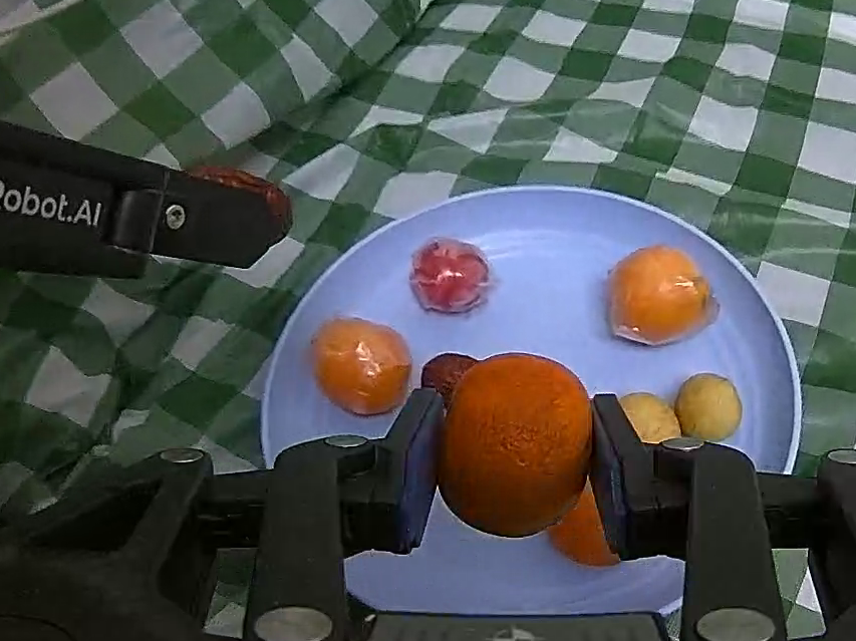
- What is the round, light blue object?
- It is a plate.
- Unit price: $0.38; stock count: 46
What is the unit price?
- The unit price is $0.38.
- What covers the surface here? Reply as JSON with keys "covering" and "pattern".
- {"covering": "cloth", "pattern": "green and white checks"}
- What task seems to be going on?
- A robot gripper seems to be picking up or placing fruit at a plate.
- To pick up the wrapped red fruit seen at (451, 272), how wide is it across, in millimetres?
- 33 millimetres
